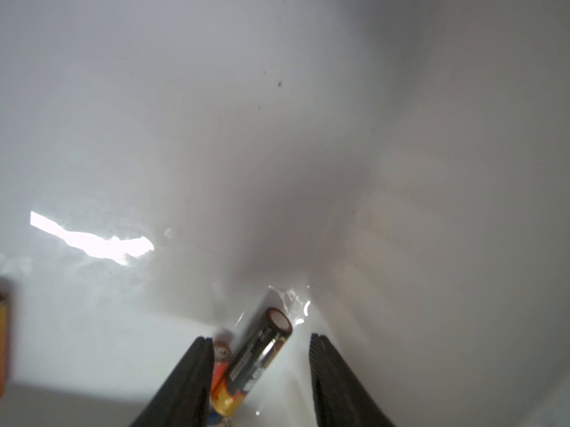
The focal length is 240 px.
Input: Would a 3 cm slot accommodate the black-and-copper battery at 266,338 widthwise? Write 1 for yes and 0 for no.
Output: 1
Input: Actual length of the black-and-copper battery at 266,338, please. [cm] A rough figure will do. Reply in plain English.
Output: 5 cm, roughly.
